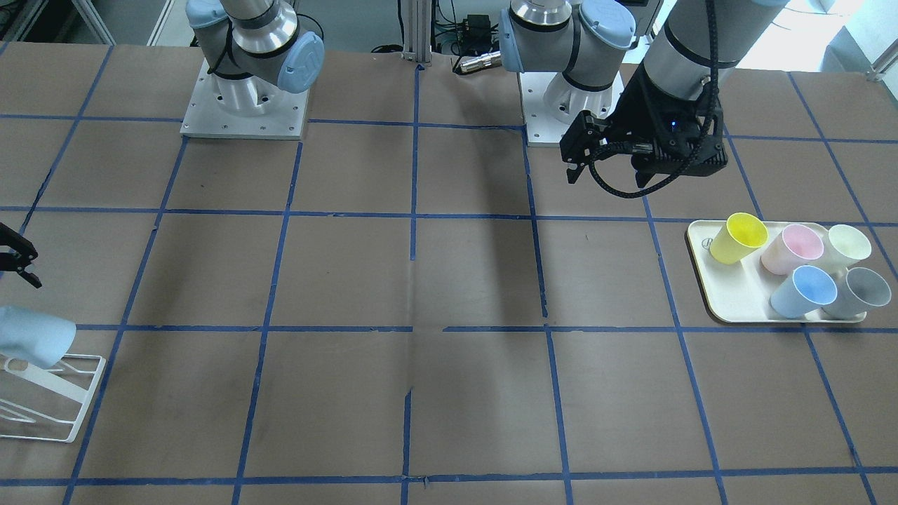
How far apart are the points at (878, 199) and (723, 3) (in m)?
0.973
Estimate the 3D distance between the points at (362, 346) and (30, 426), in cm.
50.4
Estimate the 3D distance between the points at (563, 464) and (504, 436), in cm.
9.7
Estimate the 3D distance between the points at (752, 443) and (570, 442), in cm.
29.5
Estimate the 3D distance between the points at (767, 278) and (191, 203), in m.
1.124
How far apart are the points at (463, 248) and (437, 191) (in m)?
0.141
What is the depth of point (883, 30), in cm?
227.4
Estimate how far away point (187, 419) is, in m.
0.763
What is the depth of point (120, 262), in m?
0.891
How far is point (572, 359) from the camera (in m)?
0.837
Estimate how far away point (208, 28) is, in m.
0.894
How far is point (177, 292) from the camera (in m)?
0.867
